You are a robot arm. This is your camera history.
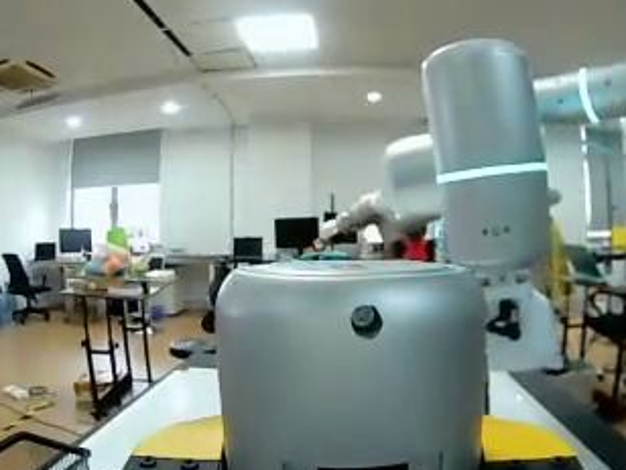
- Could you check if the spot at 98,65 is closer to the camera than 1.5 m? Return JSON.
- {"result": false}
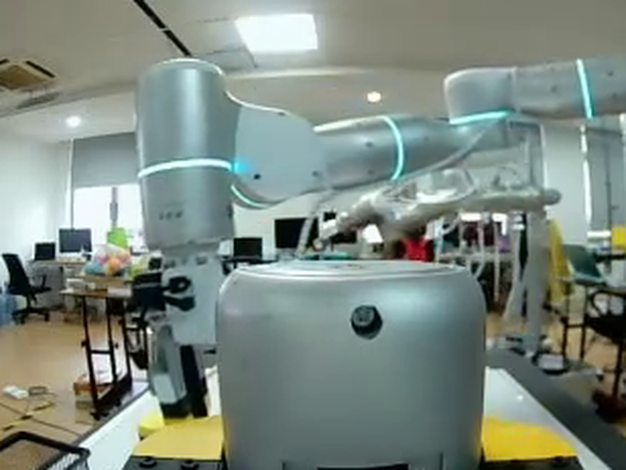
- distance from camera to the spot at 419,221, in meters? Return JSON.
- {"result_m": 1.71}
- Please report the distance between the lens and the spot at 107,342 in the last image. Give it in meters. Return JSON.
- {"result_m": 3.39}
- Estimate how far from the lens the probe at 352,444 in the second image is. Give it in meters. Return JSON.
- {"result_m": 0.07}
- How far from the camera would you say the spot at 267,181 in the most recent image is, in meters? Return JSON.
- {"result_m": 0.49}
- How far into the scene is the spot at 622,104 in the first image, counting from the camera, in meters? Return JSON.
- {"result_m": 0.56}
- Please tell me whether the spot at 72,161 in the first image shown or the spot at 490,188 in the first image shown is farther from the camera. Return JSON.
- {"result": "spot at 72,161 in the first image shown"}
